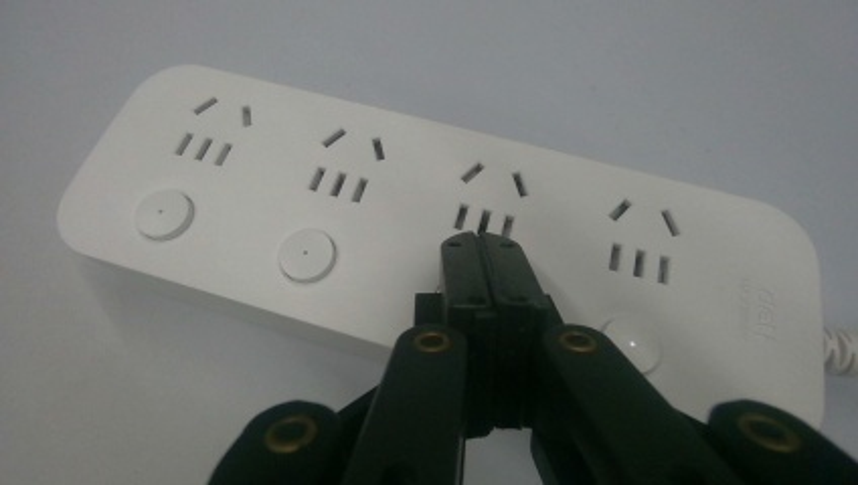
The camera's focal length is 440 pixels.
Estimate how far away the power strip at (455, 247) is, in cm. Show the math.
Actual span ≈ 20.1 cm
Opposite edges: (90, 159), (820, 336)
Apparent span = √((820 - 90)² + (336 - 159)²) = 751 px
Distance = focal length · actual span / apparent span = 440 · 20.1 / 751 = 11.8 cm
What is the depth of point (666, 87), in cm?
17.8
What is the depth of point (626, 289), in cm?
11.2
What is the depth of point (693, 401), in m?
0.10
